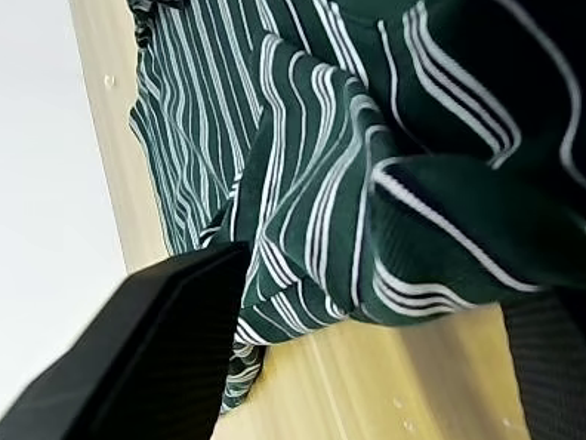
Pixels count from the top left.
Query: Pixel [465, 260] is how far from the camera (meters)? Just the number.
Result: 0.06
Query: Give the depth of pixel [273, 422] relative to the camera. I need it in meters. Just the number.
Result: 0.22
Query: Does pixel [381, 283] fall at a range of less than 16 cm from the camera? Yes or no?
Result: yes
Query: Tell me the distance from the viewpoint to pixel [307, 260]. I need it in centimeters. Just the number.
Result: 12
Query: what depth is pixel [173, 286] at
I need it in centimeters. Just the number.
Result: 7
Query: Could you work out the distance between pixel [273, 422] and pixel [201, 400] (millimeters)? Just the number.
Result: 160
